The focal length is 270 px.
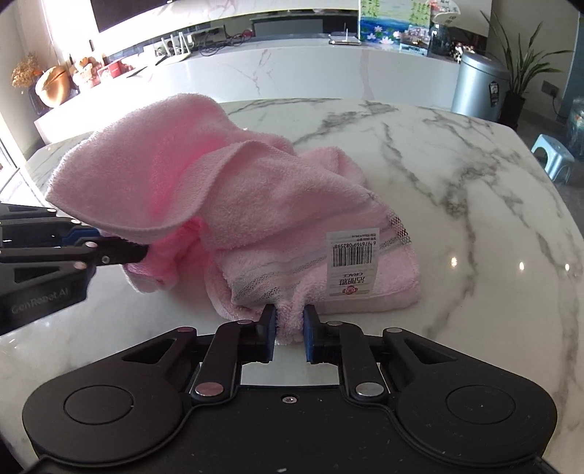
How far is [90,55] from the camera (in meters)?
1.226

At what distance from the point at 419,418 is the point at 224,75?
1.562 meters

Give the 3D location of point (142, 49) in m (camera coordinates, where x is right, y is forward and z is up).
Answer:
(-0.989, 1.286, 1.322)

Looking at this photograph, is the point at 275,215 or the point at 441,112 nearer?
the point at 275,215

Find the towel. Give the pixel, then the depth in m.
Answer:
[219,190], 0.156 m

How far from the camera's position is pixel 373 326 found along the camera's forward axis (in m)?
0.172

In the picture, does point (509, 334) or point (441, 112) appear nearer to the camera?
point (509, 334)

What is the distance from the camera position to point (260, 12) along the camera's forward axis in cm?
111.4

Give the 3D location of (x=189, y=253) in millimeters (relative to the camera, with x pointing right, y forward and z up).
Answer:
(-82, 217, -7)

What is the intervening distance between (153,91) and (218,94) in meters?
0.429

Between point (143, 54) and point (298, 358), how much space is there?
201.3 centimetres

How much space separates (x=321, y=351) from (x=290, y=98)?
1.358 ft

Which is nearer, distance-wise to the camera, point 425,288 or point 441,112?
point 425,288

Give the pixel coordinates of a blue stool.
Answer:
(555, 155)

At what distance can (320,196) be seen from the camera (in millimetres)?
162

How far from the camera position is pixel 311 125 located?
338 mm

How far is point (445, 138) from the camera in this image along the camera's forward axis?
309 mm

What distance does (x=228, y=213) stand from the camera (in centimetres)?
15.7

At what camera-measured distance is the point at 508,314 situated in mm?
161

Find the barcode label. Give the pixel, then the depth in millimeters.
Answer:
(352, 261), 147 millimeters
